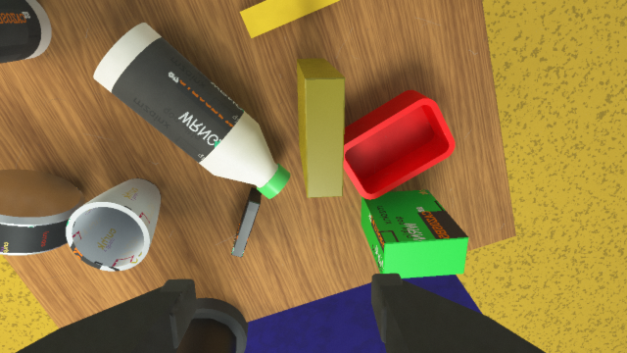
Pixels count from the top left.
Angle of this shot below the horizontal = 68 deg
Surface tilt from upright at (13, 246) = 69 deg
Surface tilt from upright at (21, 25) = 0 deg
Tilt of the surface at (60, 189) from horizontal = 90 deg
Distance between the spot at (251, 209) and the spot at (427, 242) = 6.1 inches
